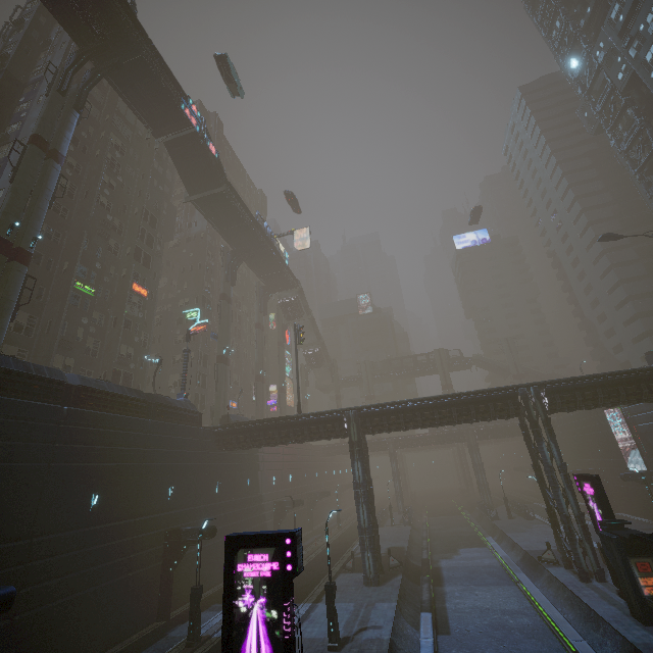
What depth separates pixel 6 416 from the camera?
14.8 metres

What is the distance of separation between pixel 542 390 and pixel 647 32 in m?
43.1

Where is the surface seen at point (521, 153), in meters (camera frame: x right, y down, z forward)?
(46.12, -40.82, 77.06)

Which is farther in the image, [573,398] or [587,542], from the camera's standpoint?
[573,398]

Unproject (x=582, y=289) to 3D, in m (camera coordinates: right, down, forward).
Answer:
(49.51, -7.21, 63.25)

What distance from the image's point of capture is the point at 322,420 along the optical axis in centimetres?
2727

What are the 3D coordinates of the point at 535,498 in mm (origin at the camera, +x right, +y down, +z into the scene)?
(37006, 30491, 57906)

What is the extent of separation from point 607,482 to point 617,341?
27479 millimetres

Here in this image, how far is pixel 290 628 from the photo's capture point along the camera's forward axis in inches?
342

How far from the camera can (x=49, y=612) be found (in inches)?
588

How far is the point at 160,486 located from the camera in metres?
22.8

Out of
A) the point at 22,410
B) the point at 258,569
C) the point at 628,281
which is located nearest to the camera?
the point at 258,569

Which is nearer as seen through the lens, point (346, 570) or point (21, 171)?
point (21, 171)

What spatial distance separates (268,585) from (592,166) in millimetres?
83808

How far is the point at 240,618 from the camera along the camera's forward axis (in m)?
9.05

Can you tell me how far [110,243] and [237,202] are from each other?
14.9 metres

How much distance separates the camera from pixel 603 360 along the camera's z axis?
61.6 metres

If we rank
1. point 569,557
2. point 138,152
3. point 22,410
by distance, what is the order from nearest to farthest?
point 22,410 < point 569,557 < point 138,152

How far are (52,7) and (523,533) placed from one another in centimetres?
6190

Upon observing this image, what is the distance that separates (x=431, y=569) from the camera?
92.2 ft

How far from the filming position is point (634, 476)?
3066 centimetres

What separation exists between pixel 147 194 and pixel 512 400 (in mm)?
45954

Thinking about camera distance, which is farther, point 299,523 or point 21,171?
point 299,523
